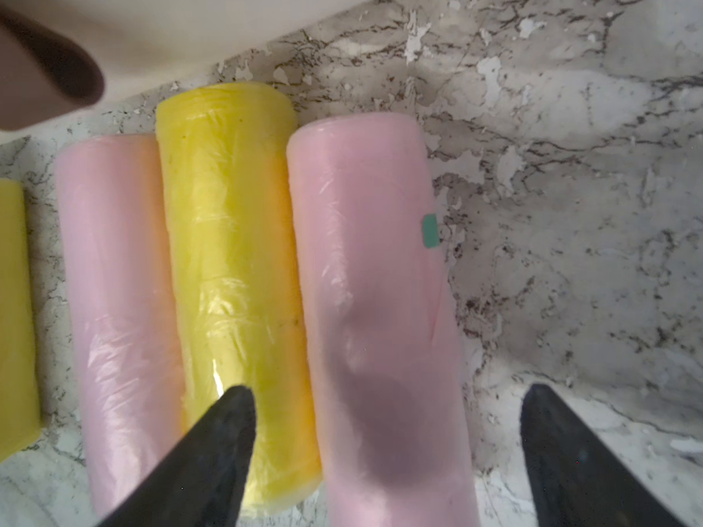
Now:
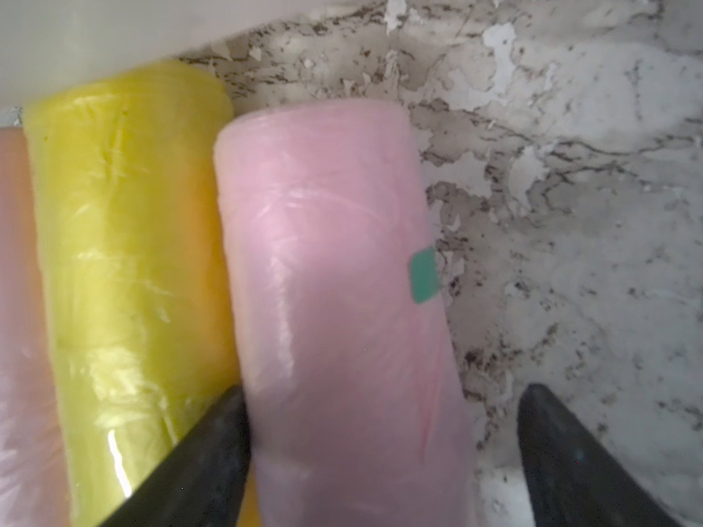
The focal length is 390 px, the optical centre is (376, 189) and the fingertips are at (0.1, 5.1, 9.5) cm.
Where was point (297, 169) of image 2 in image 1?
[346, 157]
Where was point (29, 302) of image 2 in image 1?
[158, 255]
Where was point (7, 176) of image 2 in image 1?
[141, 167]
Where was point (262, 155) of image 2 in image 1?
[320, 148]
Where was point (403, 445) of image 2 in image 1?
[416, 340]
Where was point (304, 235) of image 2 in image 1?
[349, 201]
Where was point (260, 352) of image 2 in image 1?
[324, 279]
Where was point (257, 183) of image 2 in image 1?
[317, 167]
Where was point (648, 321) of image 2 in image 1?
[600, 272]
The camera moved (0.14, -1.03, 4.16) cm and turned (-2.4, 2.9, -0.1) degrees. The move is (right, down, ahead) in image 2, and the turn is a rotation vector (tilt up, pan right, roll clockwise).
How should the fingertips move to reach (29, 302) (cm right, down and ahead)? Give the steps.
Same point in image 1: (158, 255)
Lens distortion: small
Corrected for the turn = (158, 255) rotated by (2.4, -2.9, 0.1) degrees = (133, 240)
Disparity in x = 133 - 29 = 104 px
Pixels from centre = 133 - 376 = -243 px
Depth = (focal length * move right - pixels from centre * move ahead) / disparity = (390 * 0.14 - (-243) * 4.16) / 104 = (54.6 - (-1010.88)) / 104 = 1065.48 / 104 = 10.2 cm
Right of the camera ≈ -9.1 cm
Down from the camera ≈ 2.8 cm
From the fingertips = (right, down, depth) - fingertips = (-9.1, 2.8, 10.2) - (0.1, 5.1, 9.5) = (-9.2, -2.3, 0.7) cm
Would closing now pinch that exact spot? no
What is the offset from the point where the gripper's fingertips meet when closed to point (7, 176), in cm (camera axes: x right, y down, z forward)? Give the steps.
Same point in image 1: (141, 167)
Lens distortion: small
Corrected for the turn = (141, 167) rotated by (2.4, -2.9, 0.1) degrees = (112, 149)
Disparity in x = 112 - 7 = 105 px
Pixels from centre = 112 - 376 = -264 px
Depth = (focal length * move right - pixels from centre * move ahead) / disparity = (390 * 0.14 - (-264) * 4.16) / 105 = (54.6 - (-1098.24)) / 105 = 1152.84 / 105 = 11.0 cm
Right of the camera = (x - centre x) * depth / focal length = (7 - 376) * 11.0 / 390 = -10.4 cm
Down from the camera = (y - centre y) * depth / focal length = (176 - 189) * 11.0 / 390 = -0.4 cm
From the fingertips = (right, down, depth) - fingertips = (-10.4, -0.4, 11.0) - (0.1, 5.1, 9.5) = (-10.5, -5.5, 1.5) cm
Would closing now pinch that exact spot? no
